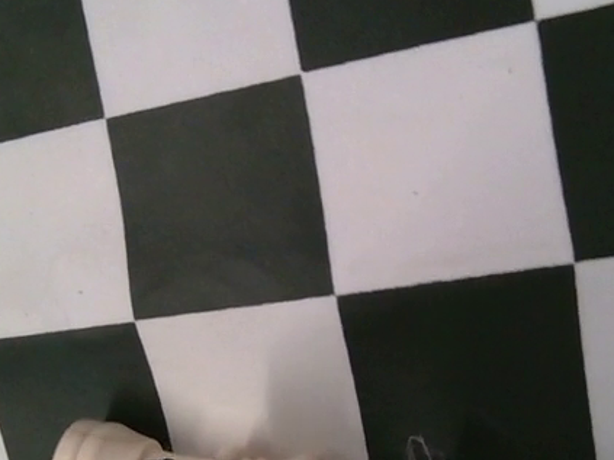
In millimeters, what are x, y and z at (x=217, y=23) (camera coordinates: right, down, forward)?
(-15, -35, 108)

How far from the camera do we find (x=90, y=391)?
4.67 inches

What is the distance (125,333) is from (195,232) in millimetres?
24

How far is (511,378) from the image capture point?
0.330ft

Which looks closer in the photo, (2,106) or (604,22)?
(604,22)

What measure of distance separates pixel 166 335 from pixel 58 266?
0.083 ft

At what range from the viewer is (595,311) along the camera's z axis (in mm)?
97

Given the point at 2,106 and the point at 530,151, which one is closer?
the point at 530,151

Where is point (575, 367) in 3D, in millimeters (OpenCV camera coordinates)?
(43, 22, 98)

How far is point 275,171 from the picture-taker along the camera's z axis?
0.107m

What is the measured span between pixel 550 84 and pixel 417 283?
0.037m

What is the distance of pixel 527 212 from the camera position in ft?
0.324

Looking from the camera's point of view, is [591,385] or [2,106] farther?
[2,106]

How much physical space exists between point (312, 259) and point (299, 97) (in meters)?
0.027

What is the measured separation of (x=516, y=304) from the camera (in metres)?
0.100

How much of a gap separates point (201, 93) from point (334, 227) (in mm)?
33

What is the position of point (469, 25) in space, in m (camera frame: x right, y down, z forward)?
(0.025, -0.032, 0.099)

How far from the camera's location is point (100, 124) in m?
0.114

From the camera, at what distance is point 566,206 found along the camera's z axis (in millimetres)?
97

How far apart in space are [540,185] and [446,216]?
15 millimetres

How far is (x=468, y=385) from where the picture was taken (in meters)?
0.102
